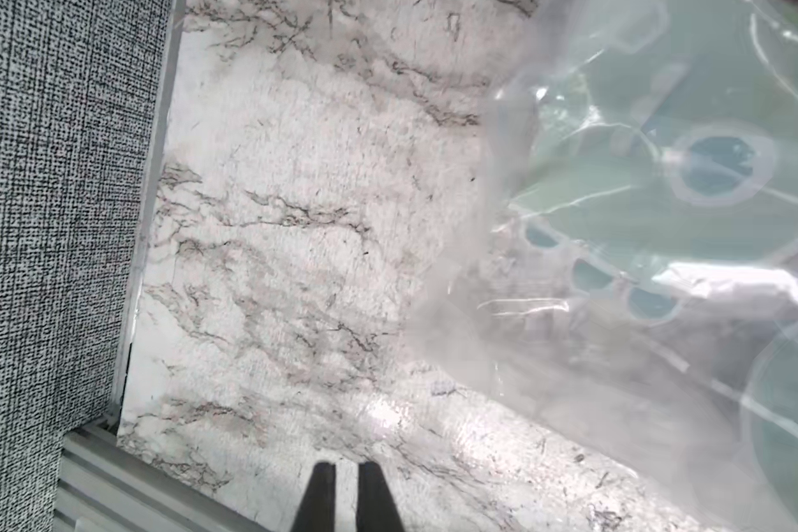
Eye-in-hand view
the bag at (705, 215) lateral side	right
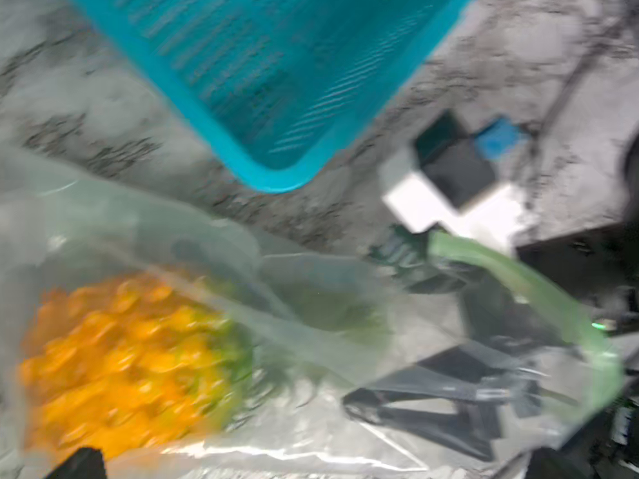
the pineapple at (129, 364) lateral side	left
